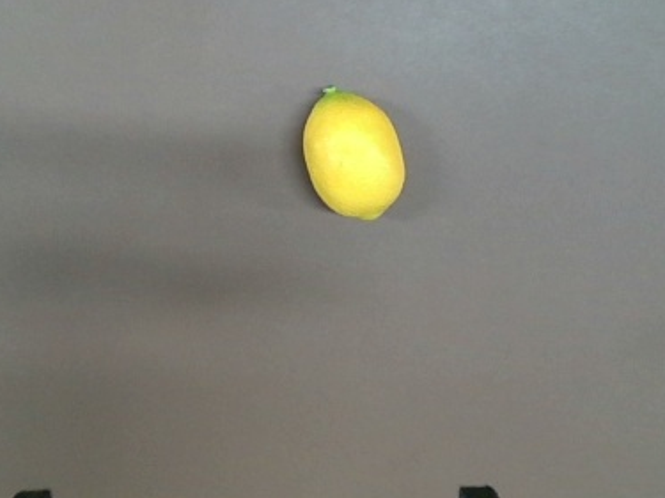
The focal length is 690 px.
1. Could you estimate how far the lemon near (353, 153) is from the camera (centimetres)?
43.6cm
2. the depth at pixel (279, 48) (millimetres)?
483mm
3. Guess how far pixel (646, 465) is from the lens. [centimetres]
57.0cm
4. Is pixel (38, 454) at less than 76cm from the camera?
yes
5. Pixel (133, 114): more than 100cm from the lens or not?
no
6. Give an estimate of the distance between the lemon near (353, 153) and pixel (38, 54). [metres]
0.243m
